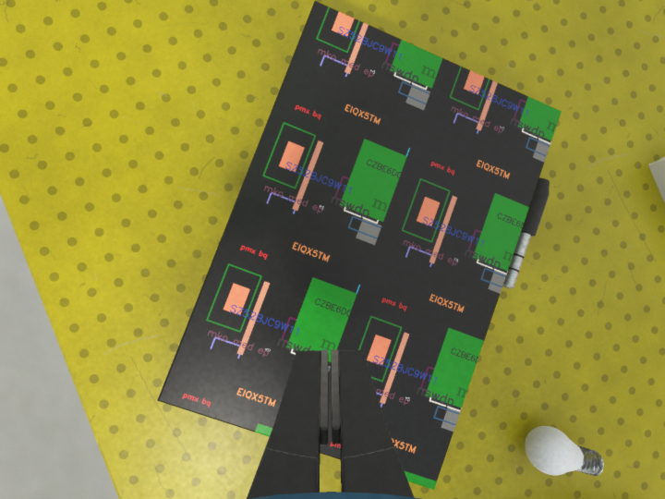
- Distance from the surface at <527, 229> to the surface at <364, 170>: 9.2 cm
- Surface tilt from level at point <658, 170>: 90 deg
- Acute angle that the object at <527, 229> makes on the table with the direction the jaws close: 69 deg
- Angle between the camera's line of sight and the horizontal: 83 deg
